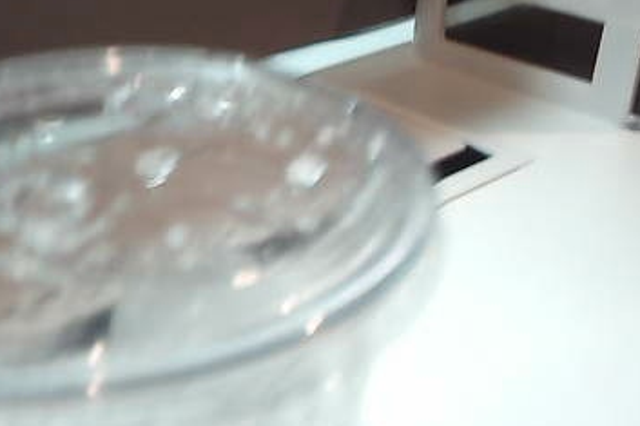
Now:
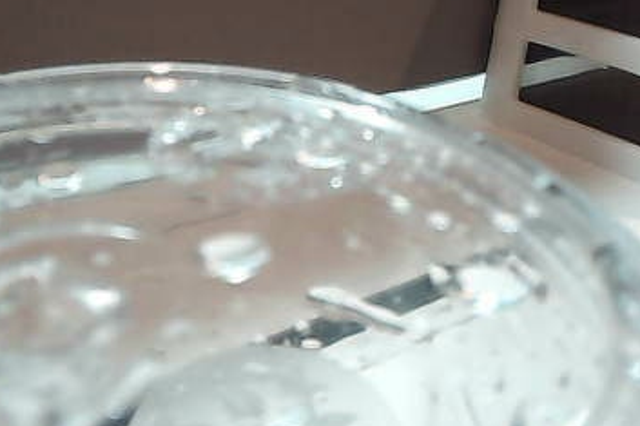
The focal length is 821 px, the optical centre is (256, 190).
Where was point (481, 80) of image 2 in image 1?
[411, 24]
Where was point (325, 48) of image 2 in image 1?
[264, 6]
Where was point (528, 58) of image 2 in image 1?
[450, 0]
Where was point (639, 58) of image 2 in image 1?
out of view
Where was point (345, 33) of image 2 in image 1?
out of view
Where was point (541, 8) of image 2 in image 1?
out of view
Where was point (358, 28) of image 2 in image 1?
out of view
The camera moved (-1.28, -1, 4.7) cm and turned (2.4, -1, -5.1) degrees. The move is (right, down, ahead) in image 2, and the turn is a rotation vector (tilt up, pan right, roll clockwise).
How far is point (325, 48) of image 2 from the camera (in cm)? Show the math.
In image 1: (264, 6)
Lens distortion: small
Corrected for the turn = (264, 6) rotated by (-2.4, 1, 5.1) degrees = (293, 44)
Parallax in x = 293 - 325 = -32 px
Pixels from centre = 293 - 256 = 37 px
Depth = (focal length * move right - pixels from centre * move ahead) / parallax = (821 * (-1.28) - 37 * 4.7) / (-32) = (-1050.88 - 173.9) / (-32) = -1224.78 / (-32) = 38.3 cm
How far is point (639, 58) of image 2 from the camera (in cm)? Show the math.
In image 1: out of view, so can't triangulate
Estimated depth ~ 38.0 cm
